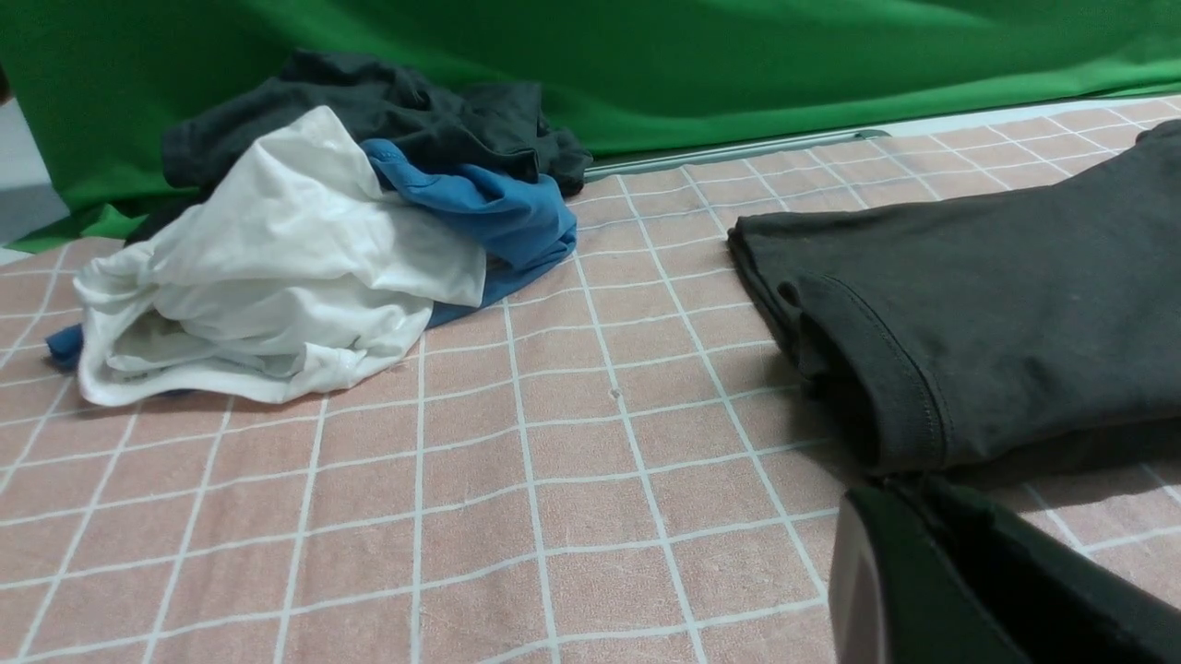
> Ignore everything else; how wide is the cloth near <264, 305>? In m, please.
0.115 m
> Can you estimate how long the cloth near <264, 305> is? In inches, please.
7.1 in
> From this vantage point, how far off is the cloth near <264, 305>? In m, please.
0.419 m
